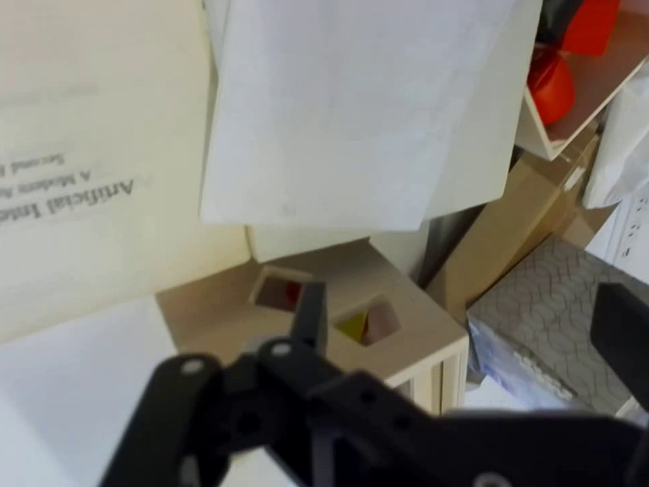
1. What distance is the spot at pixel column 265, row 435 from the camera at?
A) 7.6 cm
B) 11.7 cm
B
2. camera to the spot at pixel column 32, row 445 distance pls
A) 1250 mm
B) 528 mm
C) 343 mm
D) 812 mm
C
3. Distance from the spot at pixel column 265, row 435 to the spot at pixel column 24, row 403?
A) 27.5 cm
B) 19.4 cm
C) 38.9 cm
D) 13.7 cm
A
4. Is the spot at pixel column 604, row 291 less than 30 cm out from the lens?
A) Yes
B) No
A
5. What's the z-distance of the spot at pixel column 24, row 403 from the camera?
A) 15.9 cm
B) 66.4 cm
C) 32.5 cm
C
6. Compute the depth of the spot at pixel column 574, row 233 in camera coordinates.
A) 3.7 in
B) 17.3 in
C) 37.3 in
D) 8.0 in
B
